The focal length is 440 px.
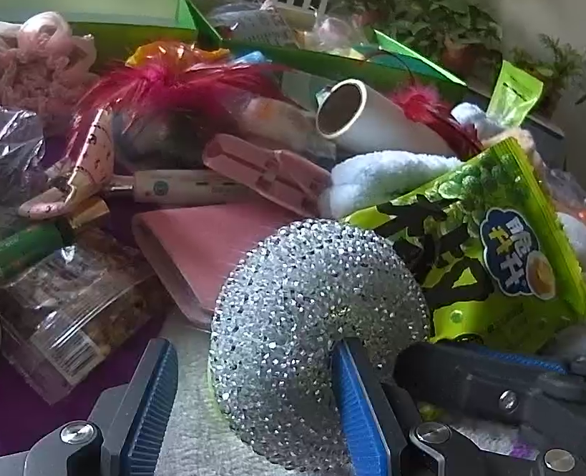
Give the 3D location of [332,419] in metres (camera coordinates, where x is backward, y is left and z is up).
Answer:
(-0.117, -0.012, -0.051)

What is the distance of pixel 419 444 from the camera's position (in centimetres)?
7.4

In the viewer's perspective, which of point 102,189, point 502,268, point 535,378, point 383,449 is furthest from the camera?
point 102,189

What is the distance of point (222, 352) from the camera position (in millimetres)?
114

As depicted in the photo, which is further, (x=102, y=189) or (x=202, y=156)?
(x=202, y=156)

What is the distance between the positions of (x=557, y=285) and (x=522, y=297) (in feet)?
0.099

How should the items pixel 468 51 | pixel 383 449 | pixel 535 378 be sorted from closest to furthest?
pixel 383 449 → pixel 535 378 → pixel 468 51

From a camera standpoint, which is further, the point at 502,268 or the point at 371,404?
the point at 502,268

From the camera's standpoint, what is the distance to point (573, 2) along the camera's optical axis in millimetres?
1282

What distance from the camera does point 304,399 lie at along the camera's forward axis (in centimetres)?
11.4

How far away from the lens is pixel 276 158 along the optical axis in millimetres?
232

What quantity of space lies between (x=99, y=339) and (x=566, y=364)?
0.178 meters

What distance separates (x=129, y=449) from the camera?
0.074m

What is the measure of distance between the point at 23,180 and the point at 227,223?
0.110 metres

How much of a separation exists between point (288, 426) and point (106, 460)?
0.056 m

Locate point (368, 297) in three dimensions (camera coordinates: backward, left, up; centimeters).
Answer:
(-12.6, -2.2, -1.7)

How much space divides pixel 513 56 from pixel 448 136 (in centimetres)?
140.3

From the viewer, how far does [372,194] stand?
20.1 centimetres

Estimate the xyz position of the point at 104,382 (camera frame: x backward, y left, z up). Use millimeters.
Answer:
(-150, 71, -55)

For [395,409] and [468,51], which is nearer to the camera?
[395,409]

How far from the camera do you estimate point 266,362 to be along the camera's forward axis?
0.369 ft

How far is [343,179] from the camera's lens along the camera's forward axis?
8.29 inches

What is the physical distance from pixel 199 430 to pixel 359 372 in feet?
0.260
